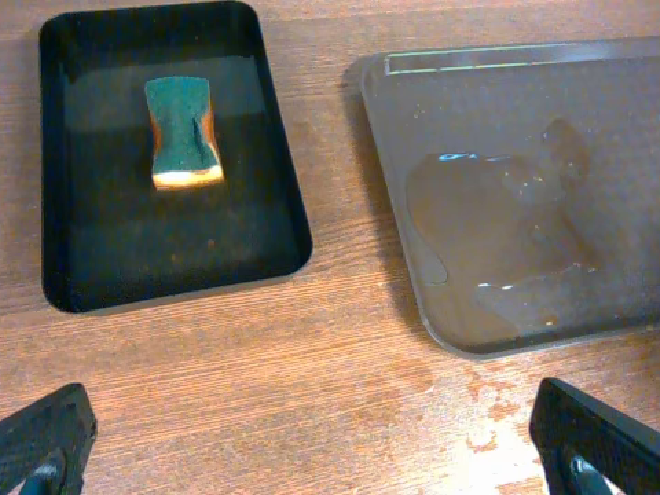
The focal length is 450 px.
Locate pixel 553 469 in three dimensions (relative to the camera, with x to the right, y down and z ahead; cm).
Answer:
(4.5, 4.4, 9.0)

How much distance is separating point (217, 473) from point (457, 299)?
0.224m

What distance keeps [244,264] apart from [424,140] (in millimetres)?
207

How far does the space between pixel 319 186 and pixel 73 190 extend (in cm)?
20.4

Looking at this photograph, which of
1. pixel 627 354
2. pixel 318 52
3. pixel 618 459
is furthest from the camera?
pixel 318 52

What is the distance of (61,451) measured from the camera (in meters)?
0.082

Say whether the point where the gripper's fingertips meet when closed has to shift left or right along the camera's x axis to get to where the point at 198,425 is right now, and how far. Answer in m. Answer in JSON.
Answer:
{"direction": "left", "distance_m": 0.088}

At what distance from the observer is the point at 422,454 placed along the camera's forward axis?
32.4 cm

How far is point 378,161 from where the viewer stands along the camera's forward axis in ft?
1.352

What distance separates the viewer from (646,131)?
18.40 inches

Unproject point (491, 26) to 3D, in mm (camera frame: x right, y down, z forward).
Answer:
(179, -245, 499)

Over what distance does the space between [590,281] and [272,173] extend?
0.960ft

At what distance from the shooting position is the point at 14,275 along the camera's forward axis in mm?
329

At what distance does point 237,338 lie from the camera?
33.5cm

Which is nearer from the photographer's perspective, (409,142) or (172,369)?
(172,369)

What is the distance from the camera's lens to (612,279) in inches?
15.65

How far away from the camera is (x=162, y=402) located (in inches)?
12.26

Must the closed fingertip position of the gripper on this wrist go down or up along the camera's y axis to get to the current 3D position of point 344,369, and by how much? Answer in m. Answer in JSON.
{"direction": "down", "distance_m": 0.058}

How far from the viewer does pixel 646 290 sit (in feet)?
1.306

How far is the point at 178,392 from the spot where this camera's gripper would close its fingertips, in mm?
254

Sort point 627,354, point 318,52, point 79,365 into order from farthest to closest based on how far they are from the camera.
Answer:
point 318,52 > point 627,354 > point 79,365

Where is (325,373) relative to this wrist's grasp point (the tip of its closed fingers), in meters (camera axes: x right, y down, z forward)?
(0.000, 0.060, 0.240)

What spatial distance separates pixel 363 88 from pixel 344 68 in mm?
42

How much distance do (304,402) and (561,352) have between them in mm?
214

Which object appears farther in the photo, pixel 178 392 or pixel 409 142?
pixel 409 142

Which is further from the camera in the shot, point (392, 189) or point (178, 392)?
point (392, 189)

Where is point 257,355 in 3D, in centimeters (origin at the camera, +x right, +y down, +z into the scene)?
(-5.4, 8.1, 33.2)
